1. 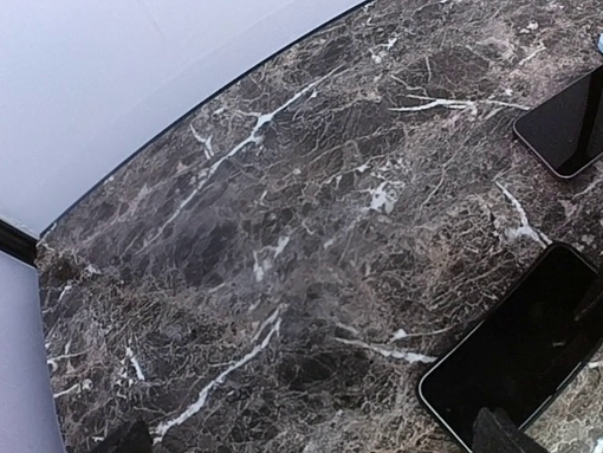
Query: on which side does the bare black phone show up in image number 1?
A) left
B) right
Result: B
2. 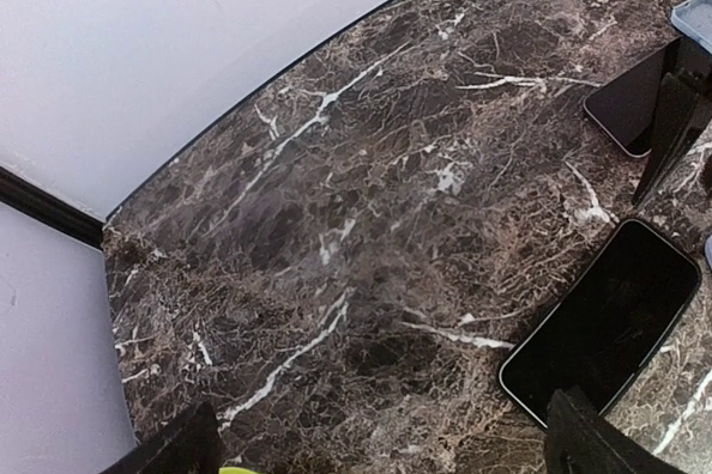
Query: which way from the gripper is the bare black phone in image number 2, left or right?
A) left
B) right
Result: B
